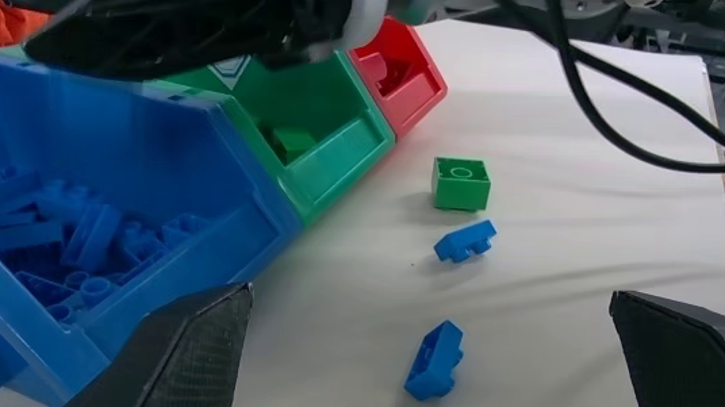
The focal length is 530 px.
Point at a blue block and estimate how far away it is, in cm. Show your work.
Position in the image: (429, 380)
Opposite edges: (422, 400), (453, 325)
Apparent size = sqrt((453 - 422)**2 + (400 - 325)**2) = 81 px
Actual size ~ 3.4 cm
Depth = focal length * actual size / apparent size = 530 * 3.4 / 81 = 22.2 cm
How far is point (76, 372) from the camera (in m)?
0.16
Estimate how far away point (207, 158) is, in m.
0.24
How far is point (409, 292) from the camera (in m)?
0.27
